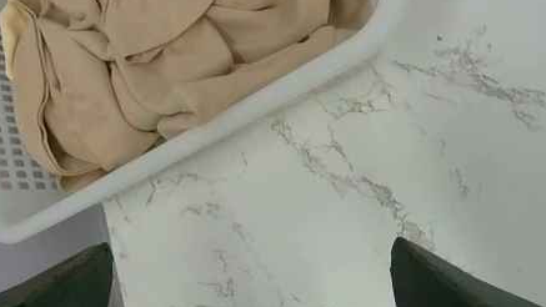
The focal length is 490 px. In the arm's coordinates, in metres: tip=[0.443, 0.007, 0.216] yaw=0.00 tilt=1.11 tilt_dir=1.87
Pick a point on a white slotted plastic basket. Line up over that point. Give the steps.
White slotted plastic basket: pixel (20, 199)
Going straight down, the gripper lands at: (410, 262)
Gap right in the image ≈ -0.285 m
Gap up in the image ≈ 0.053 m
Image right, in the arm's axes = (cos(yaw), sin(yaw)) = (cos(0.00), sin(0.00)) = (1.000, 0.000)
Image up, in the arm's axes = (-sin(yaw), cos(yaw)) = (0.000, 1.000)
Move = gap right * image right + gap up * image up = -0.285 * (1.000, 0.000) + 0.053 * (0.000, 1.000) = (-0.285, 0.053) m
Target = tip + move = (0.443, 0.007) + (-0.285, 0.053) = (0.158, 0.060) m
Distance to move = sqrt((-0.285)^2 + 0.053^2) = 0.290 m
Lined up to begin with (within 0.02 m)? 0.290 >= 0.02, so no
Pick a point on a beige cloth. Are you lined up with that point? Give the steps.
Beige cloth: pixel (160, 5)
Going straight down, the gripper lands at: (410, 262)
Gap right in the image ≈ -0.148 m
Gap up in the image ≈ 0.185 m
Image right, in the arm's axes = (cos(yaw), sin(yaw)) = (cos(0.00), sin(0.00)) = (1.000, 0.000)
Image up, in the arm's axes = (-sin(yaw), cos(yaw)) = (0.000, 1.000)
Move = gap right * image right + gap up * image up = -0.148 * (1.000, 0.000) + 0.185 * (0.000, 1.000) = (-0.148, 0.185) m
Target = tip + move = (0.443, 0.007) + (-0.148, 0.185) = (0.295, 0.192) m
Distance to move = sqrt((-0.148)^2 + 0.185^2) = 0.237 m
Lined up (within 0.02 m)? 0.237 >= 0.02, so no
